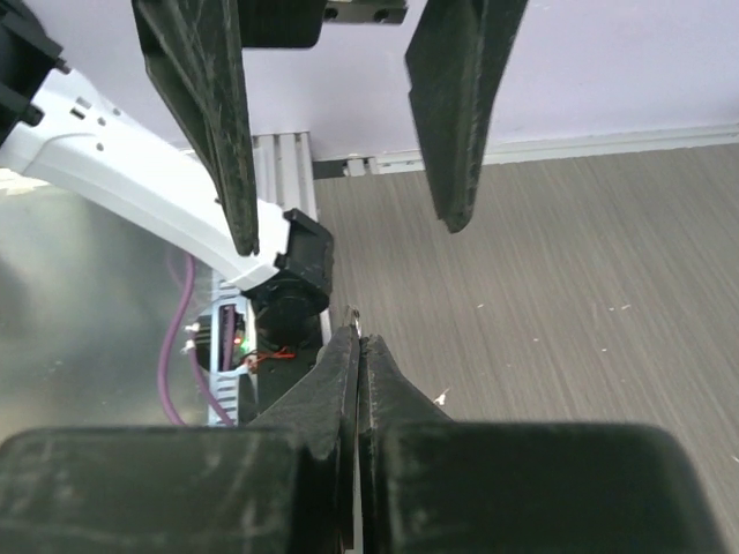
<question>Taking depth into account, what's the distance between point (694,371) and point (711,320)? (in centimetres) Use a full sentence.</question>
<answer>The estimated distance from point (711,320) to point (694,371) is 7.5 cm.</answer>
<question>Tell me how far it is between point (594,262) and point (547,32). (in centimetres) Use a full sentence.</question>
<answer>Taking depth into account, point (594,262) and point (547,32) are 29.9 cm apart.</answer>
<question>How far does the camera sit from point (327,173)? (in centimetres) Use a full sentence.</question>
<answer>In this image, the depth of point (327,173) is roughly 69.9 cm.</answer>
